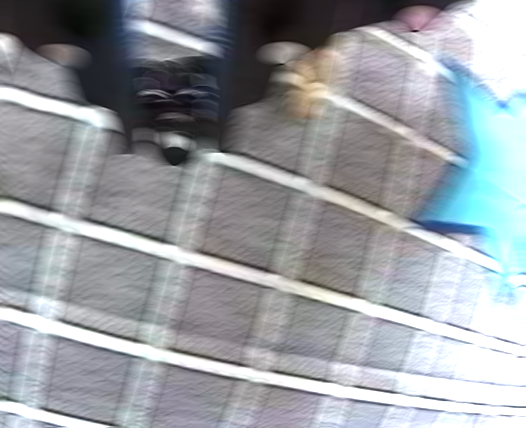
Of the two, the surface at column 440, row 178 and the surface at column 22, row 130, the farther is the surface at column 440, row 178.
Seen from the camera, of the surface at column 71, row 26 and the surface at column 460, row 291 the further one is the surface at column 460, row 291.
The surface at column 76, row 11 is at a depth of 6.6 cm.
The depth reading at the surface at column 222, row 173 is 16.7 cm.
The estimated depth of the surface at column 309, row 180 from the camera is 17.9 cm.
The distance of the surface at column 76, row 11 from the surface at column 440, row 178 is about 18.2 cm.
